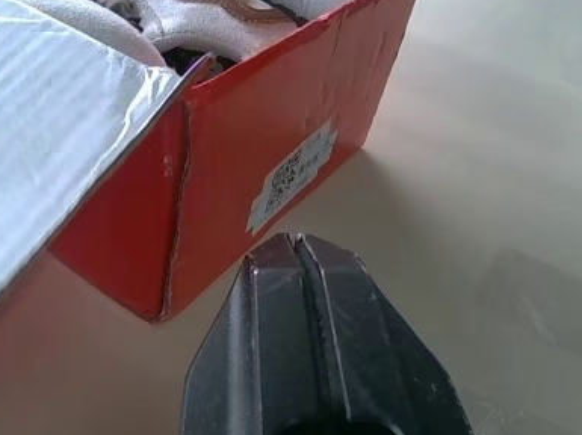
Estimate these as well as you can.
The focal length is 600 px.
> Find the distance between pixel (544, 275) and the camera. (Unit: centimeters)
Roughly 23.6cm
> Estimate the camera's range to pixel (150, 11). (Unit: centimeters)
Roughly 19.6cm
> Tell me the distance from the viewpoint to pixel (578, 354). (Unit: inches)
Roughly 8.3in
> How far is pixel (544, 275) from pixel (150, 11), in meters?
Roughly 0.175m
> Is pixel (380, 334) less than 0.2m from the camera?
Yes
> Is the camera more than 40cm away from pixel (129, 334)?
No
